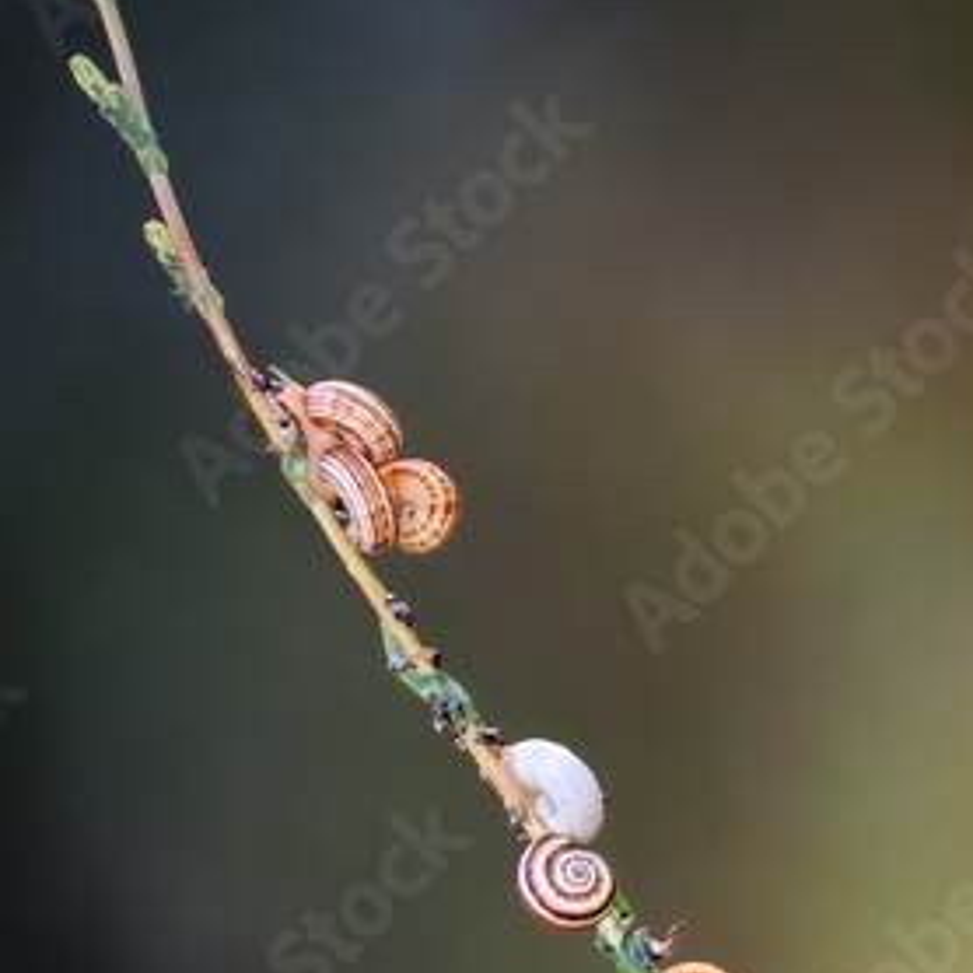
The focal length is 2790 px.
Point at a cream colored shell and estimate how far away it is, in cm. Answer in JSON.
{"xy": [558, 789], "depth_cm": 36.4}
